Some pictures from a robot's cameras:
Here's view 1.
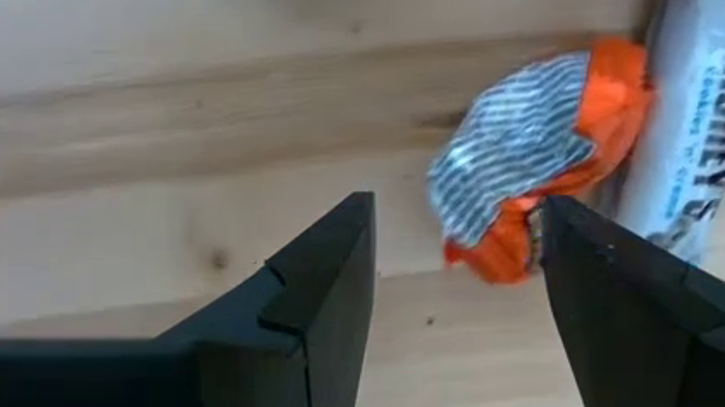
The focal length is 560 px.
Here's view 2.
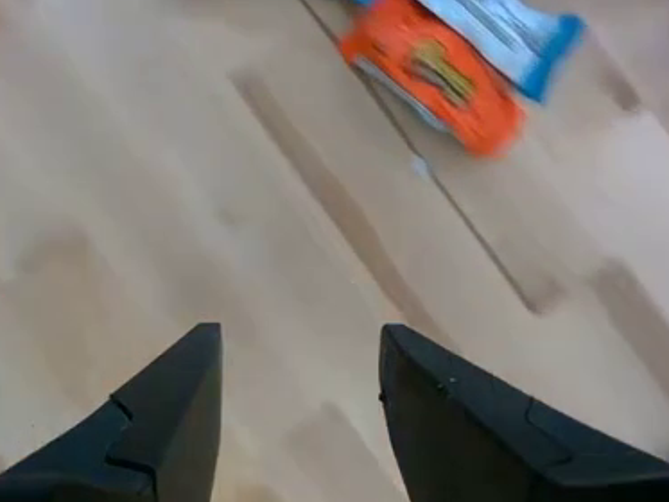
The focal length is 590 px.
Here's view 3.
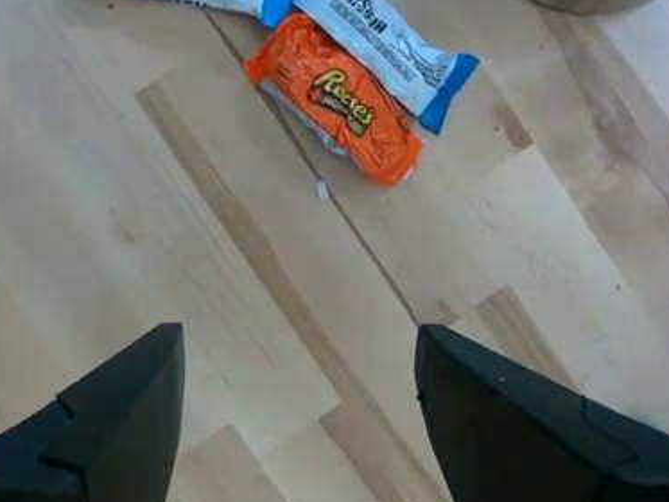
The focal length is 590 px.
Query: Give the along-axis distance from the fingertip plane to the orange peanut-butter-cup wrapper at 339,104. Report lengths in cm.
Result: 14.0 cm in the pointing direction.
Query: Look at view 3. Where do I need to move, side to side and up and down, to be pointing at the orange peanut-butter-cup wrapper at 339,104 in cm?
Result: 2.0 cm right and 3.1 cm up in the end effector's frame.
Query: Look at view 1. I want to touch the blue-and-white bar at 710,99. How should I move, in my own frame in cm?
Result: The blue-and-white bar at 710,99 is 5.6 cm right, 1.7 cm up and 2.6 cm forward.
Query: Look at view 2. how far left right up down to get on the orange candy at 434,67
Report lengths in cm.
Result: Adjust 5.6 cm right and 4.6 cm up.
